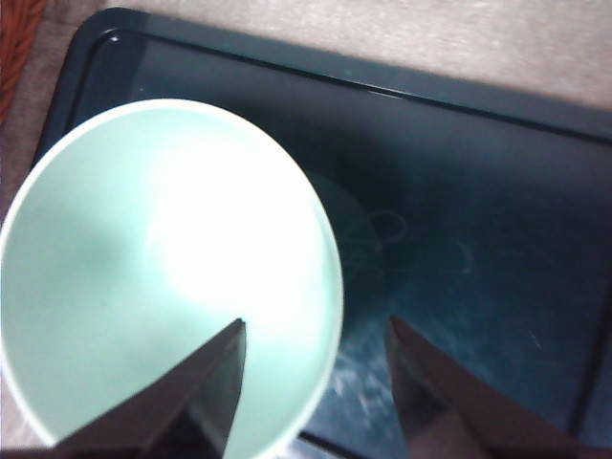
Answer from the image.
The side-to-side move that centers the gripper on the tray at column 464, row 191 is 57 millimetres to the right.
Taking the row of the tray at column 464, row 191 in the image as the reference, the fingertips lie below it.
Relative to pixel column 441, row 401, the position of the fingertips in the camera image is higher.
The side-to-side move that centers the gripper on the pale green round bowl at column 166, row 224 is 65 millimetres to the left.
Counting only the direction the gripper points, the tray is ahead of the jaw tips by 56 millimetres.
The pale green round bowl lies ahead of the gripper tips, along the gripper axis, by 73 millimetres.
